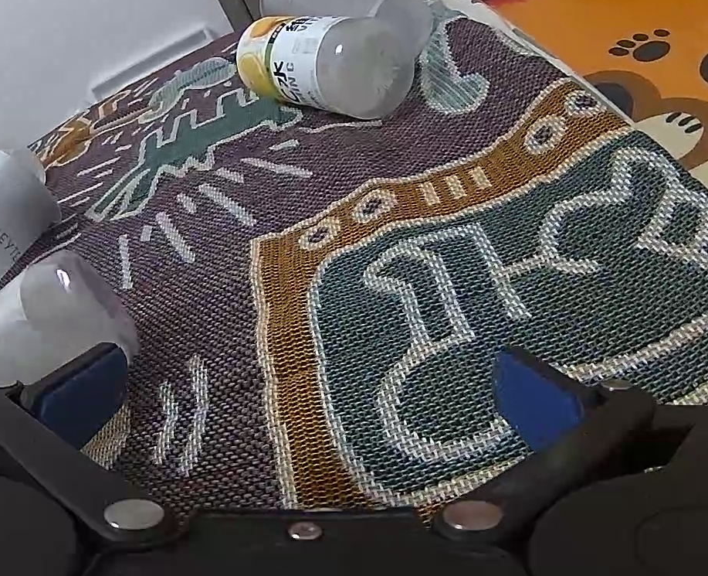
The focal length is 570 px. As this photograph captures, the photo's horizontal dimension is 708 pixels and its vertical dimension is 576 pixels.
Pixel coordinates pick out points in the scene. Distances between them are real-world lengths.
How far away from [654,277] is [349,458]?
118 millimetres

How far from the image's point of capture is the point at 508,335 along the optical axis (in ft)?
0.62

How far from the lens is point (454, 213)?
0.802ft

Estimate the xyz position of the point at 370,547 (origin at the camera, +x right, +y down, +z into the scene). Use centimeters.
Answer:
(0.2, 2.7, 5.6)

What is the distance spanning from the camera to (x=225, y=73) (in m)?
0.53

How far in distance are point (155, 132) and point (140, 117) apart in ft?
0.27

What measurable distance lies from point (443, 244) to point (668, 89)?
162mm

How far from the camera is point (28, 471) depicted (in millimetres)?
63

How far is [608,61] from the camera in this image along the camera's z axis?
1.001 feet

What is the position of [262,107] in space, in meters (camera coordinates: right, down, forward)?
(-0.069, -0.136, 0.418)

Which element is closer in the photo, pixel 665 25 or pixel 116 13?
pixel 665 25

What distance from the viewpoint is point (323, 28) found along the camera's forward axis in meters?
0.32

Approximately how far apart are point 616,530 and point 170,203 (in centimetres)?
34.9

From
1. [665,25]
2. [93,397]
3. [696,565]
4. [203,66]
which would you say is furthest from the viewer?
[203,66]

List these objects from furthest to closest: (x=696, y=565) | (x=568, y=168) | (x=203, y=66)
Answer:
1. (x=203, y=66)
2. (x=568, y=168)
3. (x=696, y=565)

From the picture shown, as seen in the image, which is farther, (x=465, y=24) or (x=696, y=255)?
(x=465, y=24)

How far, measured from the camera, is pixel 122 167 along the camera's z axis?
453 mm

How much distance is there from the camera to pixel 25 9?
151.0 centimetres

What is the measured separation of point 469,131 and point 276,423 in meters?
0.18

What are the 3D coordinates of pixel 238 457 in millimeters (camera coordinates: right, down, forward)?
(-40, 62, 199)

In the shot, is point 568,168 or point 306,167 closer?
point 568,168

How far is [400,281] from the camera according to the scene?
226 millimetres

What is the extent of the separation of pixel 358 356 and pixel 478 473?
6.7cm
